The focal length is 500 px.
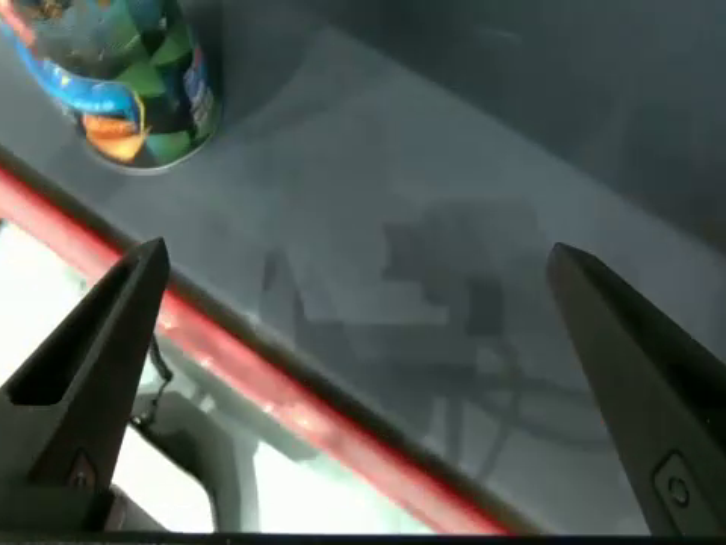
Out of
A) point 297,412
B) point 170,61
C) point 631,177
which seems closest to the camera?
point 170,61

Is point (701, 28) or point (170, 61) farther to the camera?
point (701, 28)

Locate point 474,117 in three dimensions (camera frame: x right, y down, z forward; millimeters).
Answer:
(56, -79, 257)

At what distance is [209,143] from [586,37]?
208 millimetres

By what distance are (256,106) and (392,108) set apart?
2.74 inches

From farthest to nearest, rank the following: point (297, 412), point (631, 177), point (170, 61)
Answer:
point (631, 177)
point (297, 412)
point (170, 61)

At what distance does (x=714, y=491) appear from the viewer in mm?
74

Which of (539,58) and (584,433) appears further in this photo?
(539,58)

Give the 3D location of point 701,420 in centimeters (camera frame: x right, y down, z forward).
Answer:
(5.0, 2.2, 7.7)

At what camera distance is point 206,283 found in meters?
0.223

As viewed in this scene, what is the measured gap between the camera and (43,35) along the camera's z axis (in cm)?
14.5

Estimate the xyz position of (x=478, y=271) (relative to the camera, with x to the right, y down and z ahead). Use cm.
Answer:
(5.4, 0.0, 23.6)

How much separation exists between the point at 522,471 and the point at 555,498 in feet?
0.055

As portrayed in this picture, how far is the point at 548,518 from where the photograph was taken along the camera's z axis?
210 mm

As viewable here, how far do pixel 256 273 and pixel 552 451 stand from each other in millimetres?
151

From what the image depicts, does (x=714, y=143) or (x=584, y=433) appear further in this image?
(x=714, y=143)

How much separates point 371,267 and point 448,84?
0.353 ft

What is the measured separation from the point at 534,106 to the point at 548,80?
0.058ft

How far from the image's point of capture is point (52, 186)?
0.228 meters

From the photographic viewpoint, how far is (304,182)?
0.241 metres

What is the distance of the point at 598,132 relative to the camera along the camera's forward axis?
0.260 meters

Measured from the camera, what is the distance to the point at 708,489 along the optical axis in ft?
0.246

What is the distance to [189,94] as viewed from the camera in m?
0.202
